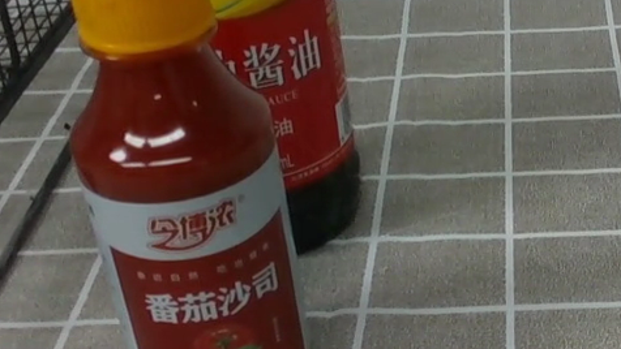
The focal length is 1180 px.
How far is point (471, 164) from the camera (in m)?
0.466
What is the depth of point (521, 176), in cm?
45.8
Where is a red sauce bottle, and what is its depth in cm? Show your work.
Pixel: (174, 136)
Endpoints: (72, 151), (269, 111)
Apparent span = sqrt((269 - 72)^2 + (151 - 111)^2) = 201 px
Physical span: about 4.9 cm
Distance from the camera = focal length * physical span / apparent span = 1180 * 4.9 / 201 = 28.8 cm
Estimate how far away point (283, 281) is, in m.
0.328
